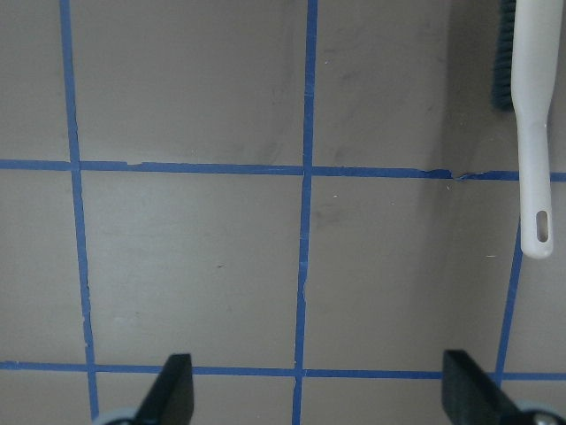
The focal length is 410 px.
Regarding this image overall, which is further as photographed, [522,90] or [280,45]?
[280,45]

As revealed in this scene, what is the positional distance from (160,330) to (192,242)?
115 mm

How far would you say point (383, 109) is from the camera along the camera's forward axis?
42.0cm

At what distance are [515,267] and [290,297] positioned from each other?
0.836ft

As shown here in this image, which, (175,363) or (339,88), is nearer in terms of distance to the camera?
(175,363)

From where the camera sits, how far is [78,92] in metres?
0.416

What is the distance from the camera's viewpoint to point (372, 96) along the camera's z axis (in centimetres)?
41.7

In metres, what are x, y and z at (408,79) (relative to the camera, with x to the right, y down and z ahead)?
(0.121, -0.132, 0.414)

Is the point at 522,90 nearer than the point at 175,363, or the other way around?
the point at 175,363

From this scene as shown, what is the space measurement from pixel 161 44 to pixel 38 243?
0.256 m

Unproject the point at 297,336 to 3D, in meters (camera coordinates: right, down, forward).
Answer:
(0.011, 0.147, 0.476)

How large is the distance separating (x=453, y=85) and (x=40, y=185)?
445mm

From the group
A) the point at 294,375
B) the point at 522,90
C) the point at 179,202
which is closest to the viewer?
the point at 522,90

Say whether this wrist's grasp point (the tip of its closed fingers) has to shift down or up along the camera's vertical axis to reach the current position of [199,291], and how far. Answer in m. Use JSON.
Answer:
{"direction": "down", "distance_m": 0.033}

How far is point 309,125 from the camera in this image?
42.4 cm

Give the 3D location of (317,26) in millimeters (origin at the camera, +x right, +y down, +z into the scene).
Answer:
(29, -181, 403)

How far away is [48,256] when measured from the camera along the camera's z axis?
1.493ft

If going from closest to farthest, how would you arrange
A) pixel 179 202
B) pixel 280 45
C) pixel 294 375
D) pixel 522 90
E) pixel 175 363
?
pixel 175 363 → pixel 522 90 → pixel 280 45 → pixel 179 202 → pixel 294 375

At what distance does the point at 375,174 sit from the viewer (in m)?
0.435

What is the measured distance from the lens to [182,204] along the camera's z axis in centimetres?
44.2

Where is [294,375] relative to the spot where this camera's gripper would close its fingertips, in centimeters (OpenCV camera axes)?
(-0.4, 13.8, 32.9)

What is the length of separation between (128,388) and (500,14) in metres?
0.579

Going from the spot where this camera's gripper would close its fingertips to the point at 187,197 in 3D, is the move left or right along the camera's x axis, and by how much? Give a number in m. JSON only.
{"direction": "left", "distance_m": 0.120}

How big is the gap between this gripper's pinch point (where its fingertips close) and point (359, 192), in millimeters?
298

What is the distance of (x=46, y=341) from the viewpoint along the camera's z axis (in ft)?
1.569

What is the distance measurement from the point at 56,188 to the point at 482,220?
46.2cm

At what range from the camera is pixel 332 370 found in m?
0.487
